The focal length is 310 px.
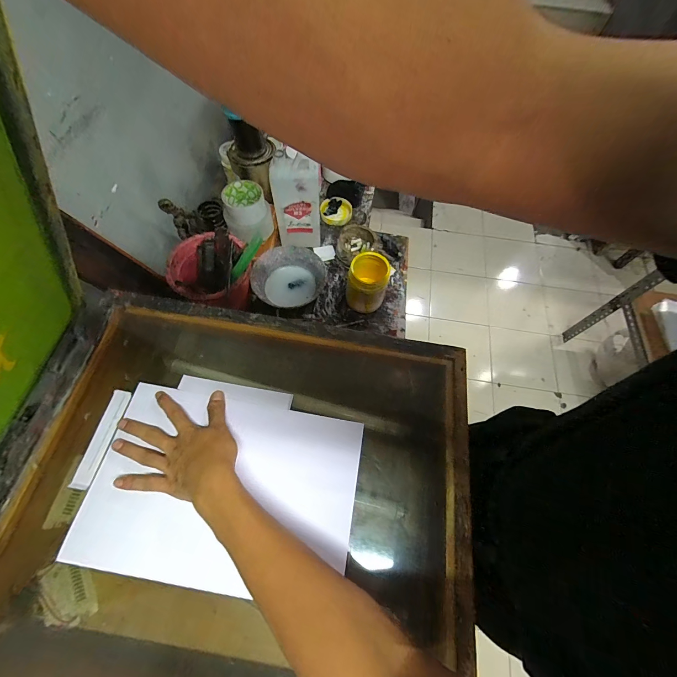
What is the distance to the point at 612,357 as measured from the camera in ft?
4.45

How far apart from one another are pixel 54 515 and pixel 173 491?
0.782ft

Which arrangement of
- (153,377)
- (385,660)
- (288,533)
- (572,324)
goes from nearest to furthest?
(385,660) < (288,533) < (153,377) < (572,324)

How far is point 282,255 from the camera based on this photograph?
693 mm

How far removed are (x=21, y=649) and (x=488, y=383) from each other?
151.8 centimetres

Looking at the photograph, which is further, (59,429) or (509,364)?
(509,364)

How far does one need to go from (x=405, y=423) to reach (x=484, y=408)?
3.048 ft

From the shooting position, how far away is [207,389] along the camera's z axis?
44.9 centimetres

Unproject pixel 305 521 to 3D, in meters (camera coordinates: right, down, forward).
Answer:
(-0.042, 0.229, 0.391)

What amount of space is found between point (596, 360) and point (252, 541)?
1695 millimetres

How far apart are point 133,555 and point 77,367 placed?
0.908ft

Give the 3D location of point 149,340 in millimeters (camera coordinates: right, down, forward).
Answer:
(-361, 5, 595)

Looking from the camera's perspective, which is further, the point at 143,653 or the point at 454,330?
the point at 454,330

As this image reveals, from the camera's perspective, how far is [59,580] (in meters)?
0.43

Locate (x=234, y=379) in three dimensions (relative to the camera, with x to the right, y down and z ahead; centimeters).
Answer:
(-18.0, 7.1, 54.2)

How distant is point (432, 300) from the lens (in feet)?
5.27

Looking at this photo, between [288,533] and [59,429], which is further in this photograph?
[59,429]

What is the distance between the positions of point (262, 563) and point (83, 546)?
246 millimetres

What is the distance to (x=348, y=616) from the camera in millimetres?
248

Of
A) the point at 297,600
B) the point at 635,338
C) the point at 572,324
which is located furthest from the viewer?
the point at 572,324

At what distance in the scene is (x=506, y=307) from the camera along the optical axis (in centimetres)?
155.9

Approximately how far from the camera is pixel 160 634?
43.3 centimetres

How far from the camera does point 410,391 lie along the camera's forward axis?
585 mm
